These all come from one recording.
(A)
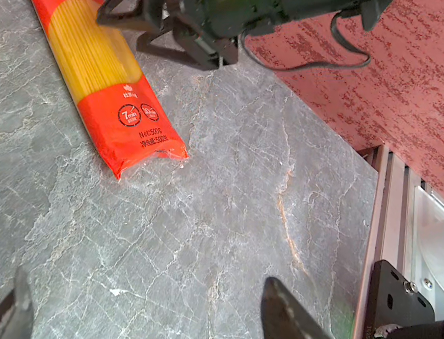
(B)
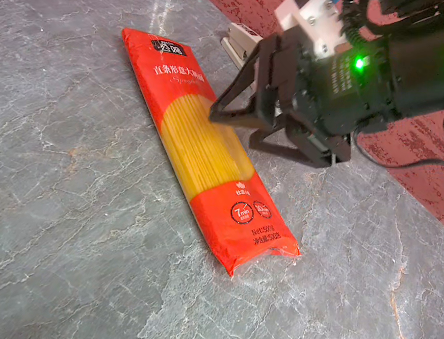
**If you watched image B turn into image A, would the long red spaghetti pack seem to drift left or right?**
left

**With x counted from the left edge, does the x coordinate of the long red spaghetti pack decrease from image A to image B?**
no

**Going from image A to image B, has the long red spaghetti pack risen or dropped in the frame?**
dropped

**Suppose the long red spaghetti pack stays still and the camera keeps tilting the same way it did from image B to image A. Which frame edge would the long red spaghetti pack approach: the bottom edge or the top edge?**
the top edge

